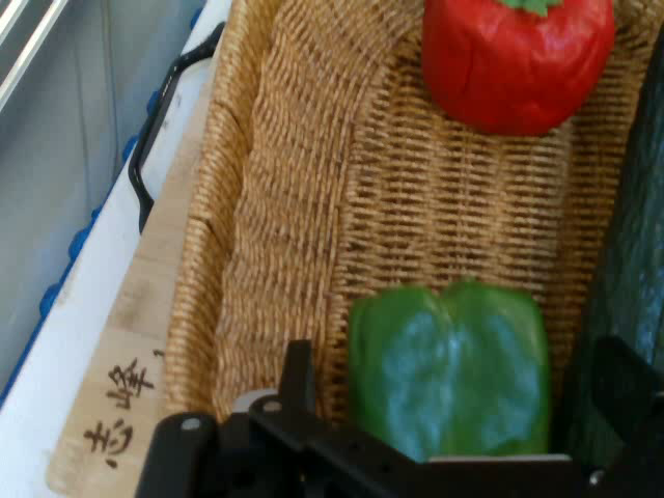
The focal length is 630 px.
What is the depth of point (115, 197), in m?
0.311
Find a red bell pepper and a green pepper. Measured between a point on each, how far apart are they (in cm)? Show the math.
Red bell pepper: pixel (518, 60), depth ≈ 23.6 cm
Green pepper: pixel (447, 380), depth ≈ 21.8 cm
Gap in the image plane ≈ 12.0 cm
Depth gap = 23.6 − 21.8 = 1.8 cm
Distance = √(gap in the image plane² + depth gap²) = √(12.0² + 1.8²) = 12.1 cm
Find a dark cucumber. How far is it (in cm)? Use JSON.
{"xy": [635, 250], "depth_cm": 22.2}
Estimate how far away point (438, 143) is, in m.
0.293
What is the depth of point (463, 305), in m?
0.230
